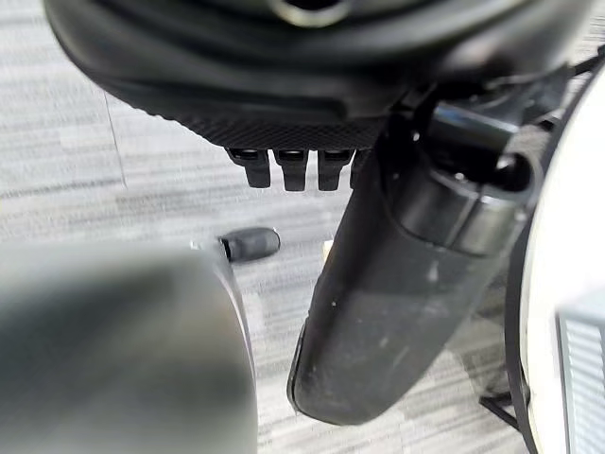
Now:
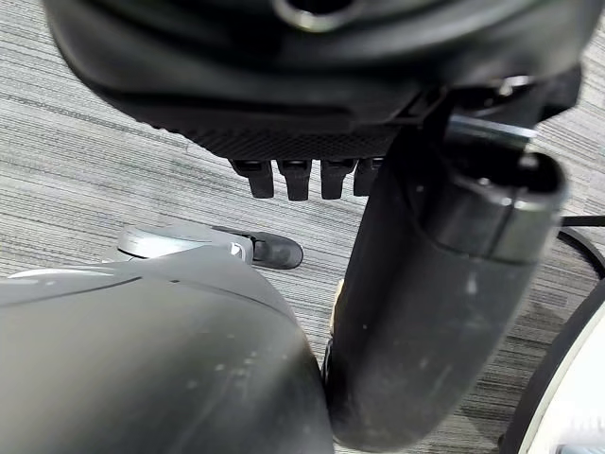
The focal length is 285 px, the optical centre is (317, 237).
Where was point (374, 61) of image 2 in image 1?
on the gripper
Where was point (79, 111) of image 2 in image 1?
out of view
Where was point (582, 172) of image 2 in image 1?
hidden
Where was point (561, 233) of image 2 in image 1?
hidden
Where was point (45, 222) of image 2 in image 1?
hidden
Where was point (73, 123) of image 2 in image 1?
out of view
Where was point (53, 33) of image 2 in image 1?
on the gripper
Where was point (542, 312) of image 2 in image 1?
hidden
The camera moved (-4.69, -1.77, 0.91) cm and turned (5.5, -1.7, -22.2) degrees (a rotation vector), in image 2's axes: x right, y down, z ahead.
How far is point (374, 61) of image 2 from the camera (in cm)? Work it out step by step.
Match in image 1: it moves with the camera, so can't triangulate
Depth: about 4.0 cm
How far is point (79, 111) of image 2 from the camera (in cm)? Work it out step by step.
Match in image 1: out of view, so can't triangulate
Depth: about 50.5 cm
